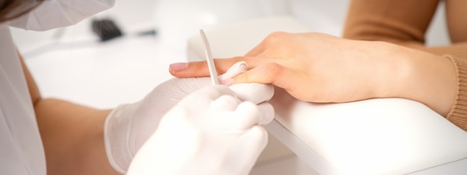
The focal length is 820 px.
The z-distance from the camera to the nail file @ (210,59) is 28 inches.
